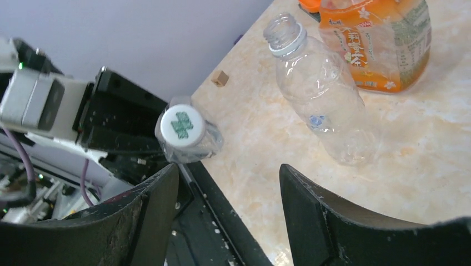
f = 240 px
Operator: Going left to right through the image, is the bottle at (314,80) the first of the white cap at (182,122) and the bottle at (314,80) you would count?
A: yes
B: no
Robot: B
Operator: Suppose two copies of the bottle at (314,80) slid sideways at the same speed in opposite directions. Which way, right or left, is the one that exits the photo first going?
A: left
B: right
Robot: B
